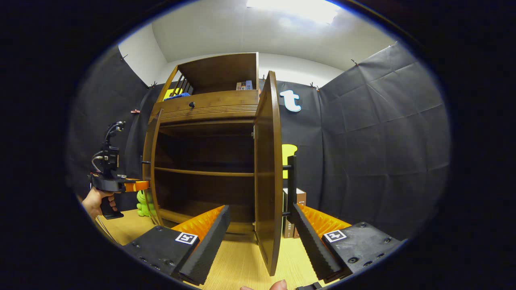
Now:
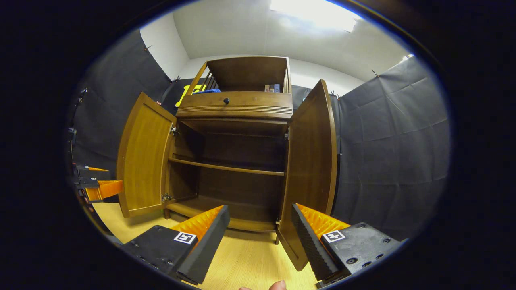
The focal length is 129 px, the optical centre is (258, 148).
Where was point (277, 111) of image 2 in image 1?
[242, 110]
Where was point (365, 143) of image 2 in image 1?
[347, 134]
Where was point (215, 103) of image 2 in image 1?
[182, 108]
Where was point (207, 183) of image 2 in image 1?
[190, 186]
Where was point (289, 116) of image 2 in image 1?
[254, 113]
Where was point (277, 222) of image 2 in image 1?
[253, 223]
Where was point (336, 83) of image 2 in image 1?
[316, 74]
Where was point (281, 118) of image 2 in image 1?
[247, 117]
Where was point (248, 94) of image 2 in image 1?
[213, 95]
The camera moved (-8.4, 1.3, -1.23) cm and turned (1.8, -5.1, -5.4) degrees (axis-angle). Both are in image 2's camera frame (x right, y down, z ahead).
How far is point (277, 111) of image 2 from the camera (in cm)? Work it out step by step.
In image 1: (242, 110)
Lens distortion: too large to triangulate
Depth ~ 51.8 cm
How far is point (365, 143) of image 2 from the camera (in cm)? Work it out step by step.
In image 1: (347, 134)
Lens distortion: too large to triangulate
Depth ~ 81.9 cm
